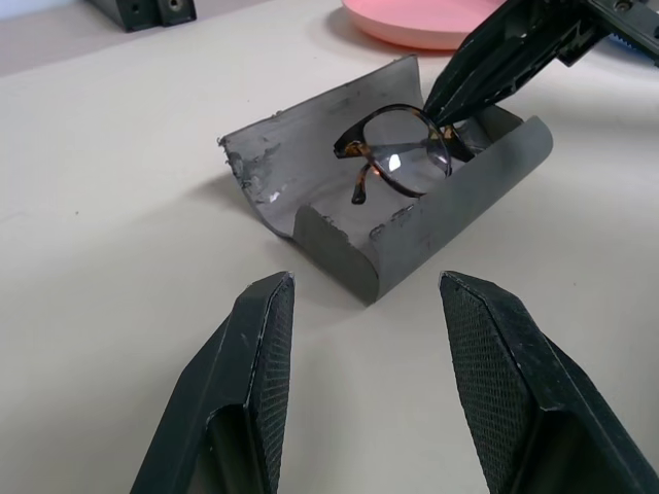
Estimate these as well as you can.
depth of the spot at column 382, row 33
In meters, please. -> About 0.38 meters from the camera.
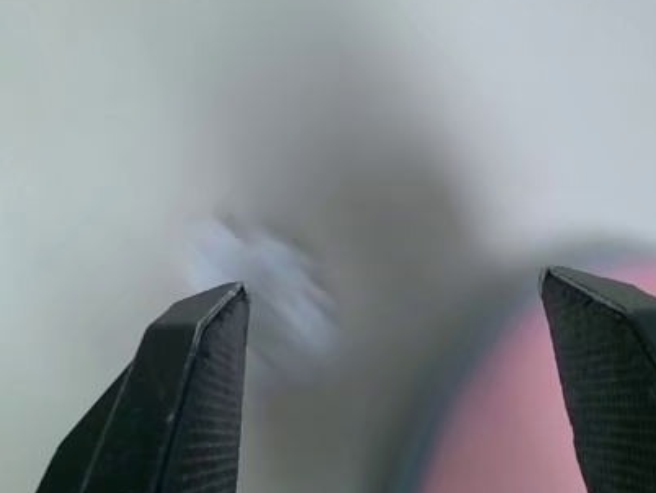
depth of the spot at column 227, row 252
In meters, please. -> About 0.17 meters from the camera.
